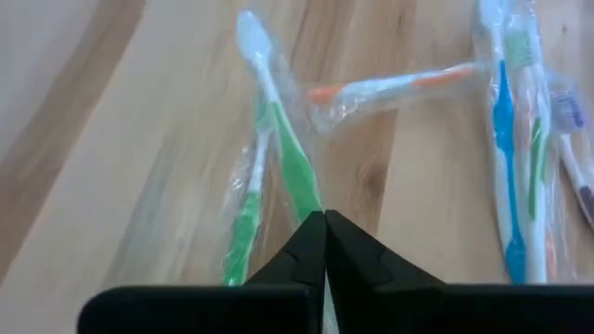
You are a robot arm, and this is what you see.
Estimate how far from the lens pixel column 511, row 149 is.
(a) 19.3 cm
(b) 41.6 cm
a
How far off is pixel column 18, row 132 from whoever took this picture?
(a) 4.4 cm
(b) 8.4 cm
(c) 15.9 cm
c
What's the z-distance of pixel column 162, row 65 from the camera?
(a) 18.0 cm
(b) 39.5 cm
a
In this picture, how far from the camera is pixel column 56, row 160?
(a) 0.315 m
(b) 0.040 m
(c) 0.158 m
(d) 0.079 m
c
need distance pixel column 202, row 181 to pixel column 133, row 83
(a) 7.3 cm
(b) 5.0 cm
a
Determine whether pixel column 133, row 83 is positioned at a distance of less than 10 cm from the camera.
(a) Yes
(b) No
b
